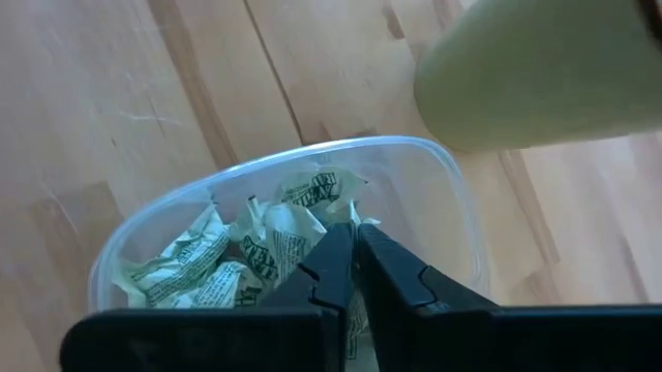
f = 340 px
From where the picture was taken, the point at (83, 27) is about 0.142 meters away.
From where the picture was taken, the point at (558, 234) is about 0.232 meters away.
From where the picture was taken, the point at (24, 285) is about 0.127 meters away.
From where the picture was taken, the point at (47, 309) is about 0.129 meters away.
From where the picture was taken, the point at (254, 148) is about 0.163 meters away.
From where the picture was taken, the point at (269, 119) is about 0.167 meters away.
